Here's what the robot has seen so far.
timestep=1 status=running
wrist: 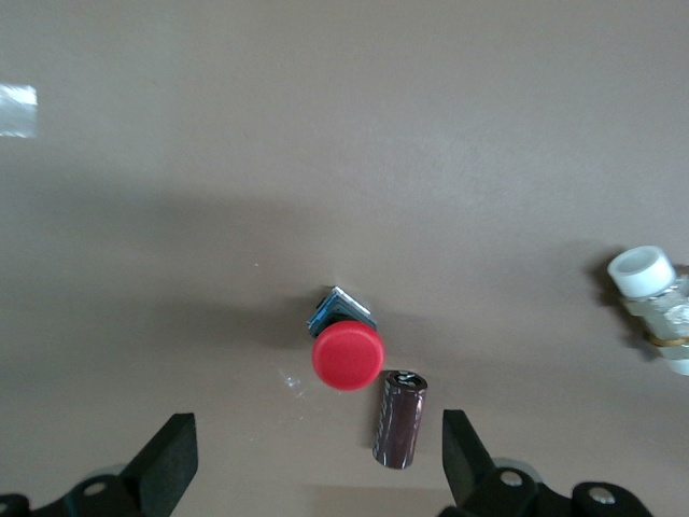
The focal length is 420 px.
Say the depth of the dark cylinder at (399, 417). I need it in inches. Somewhere near 11.1 in.
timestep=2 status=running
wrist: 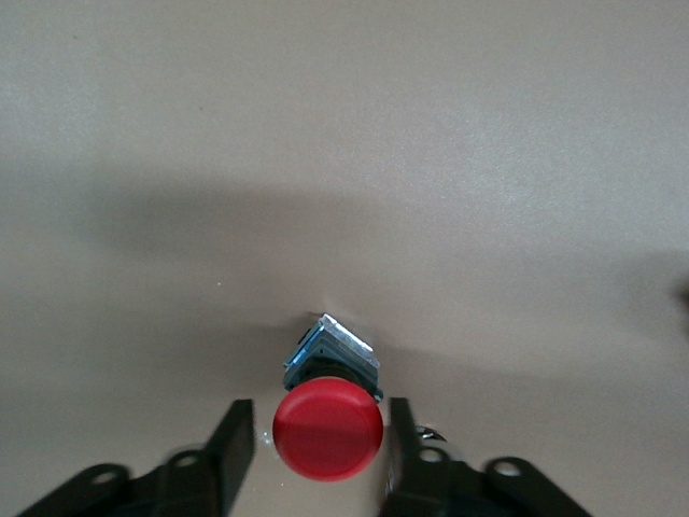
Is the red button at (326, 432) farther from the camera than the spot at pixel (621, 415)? Nope
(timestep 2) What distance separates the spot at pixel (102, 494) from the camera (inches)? The camera is 3.9 in from the spot at pixel (102, 494).
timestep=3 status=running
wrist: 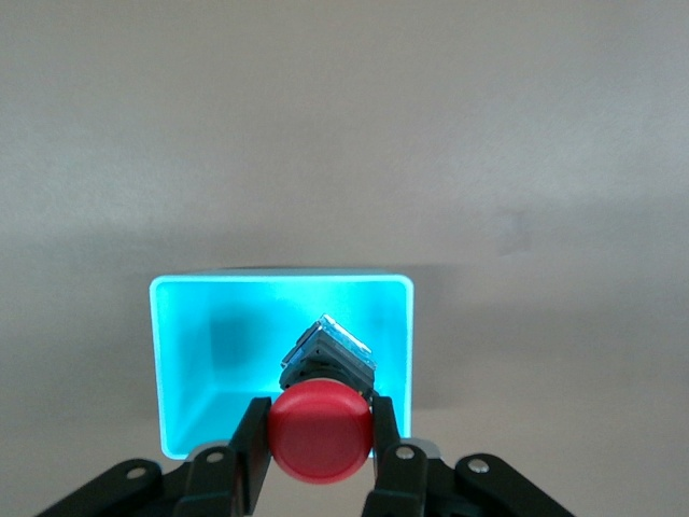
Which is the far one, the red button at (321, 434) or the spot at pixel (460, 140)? The spot at pixel (460, 140) is more distant.
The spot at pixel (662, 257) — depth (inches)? Maybe 11.7 in.
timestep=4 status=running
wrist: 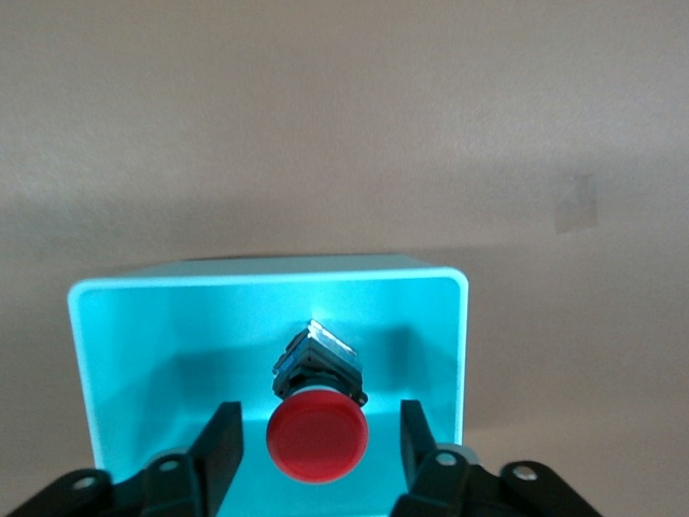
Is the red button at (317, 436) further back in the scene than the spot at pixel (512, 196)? Nope
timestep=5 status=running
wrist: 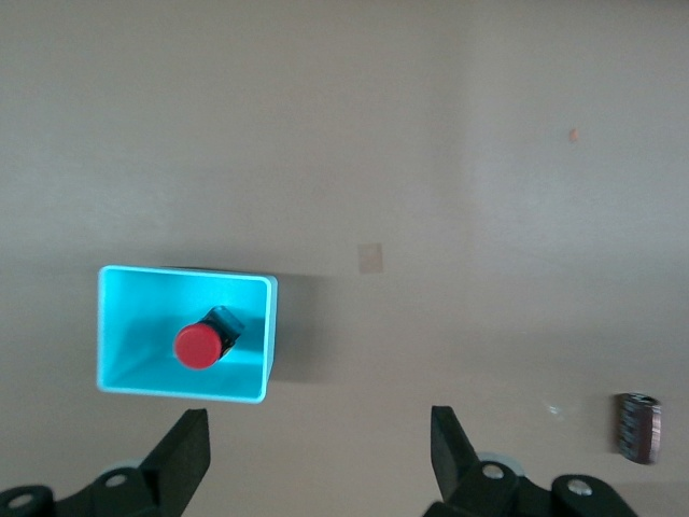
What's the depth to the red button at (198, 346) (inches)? Maybe 13.3 in.
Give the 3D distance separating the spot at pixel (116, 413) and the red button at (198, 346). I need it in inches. My estimate is 6.6 in.
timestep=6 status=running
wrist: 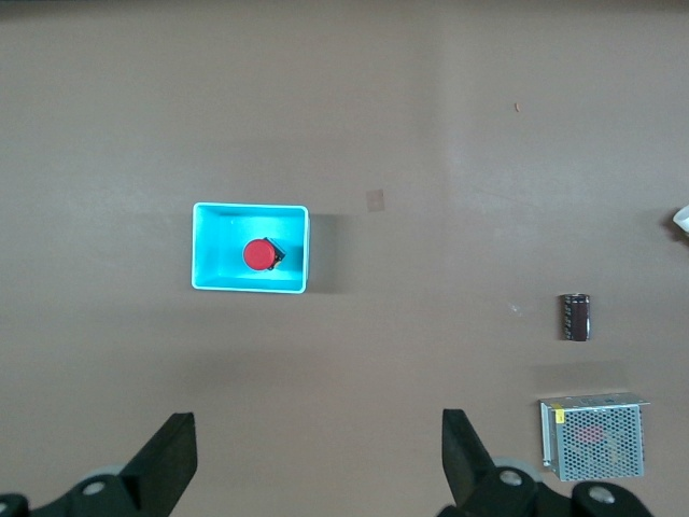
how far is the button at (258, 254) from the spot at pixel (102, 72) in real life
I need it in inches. Estimated: 14.0 in.
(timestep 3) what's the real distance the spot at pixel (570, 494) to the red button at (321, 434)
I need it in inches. Just about 11.2 in.
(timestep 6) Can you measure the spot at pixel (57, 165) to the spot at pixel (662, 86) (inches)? Roughly 32.8 in.
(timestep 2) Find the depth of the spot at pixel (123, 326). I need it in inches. That's 8.2 in.
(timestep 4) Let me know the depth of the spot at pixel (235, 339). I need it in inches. About 8.6 in from the camera.
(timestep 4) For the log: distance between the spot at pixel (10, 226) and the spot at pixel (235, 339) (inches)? Roughly 4.8 in in a straight line.
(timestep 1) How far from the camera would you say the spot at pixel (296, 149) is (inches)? Roughly 10.4 in from the viewpoint.
